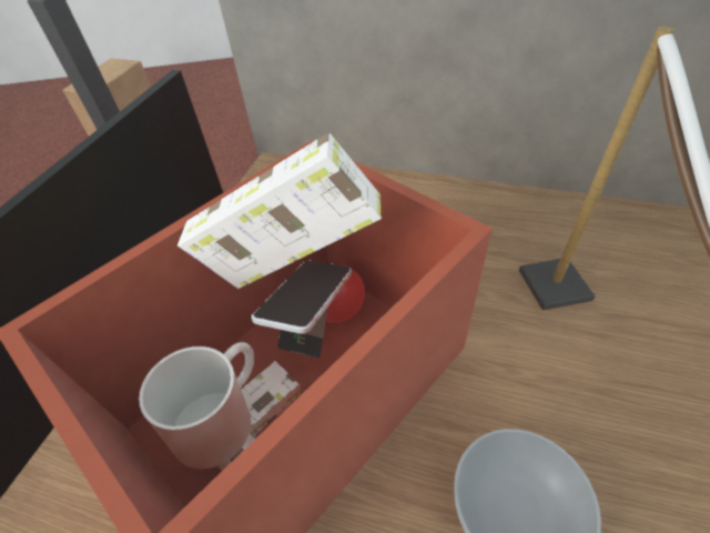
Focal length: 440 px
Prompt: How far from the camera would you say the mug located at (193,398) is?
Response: 0.502 m

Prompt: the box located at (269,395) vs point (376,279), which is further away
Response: Point (376,279)

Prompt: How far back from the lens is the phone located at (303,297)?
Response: 0.517 m

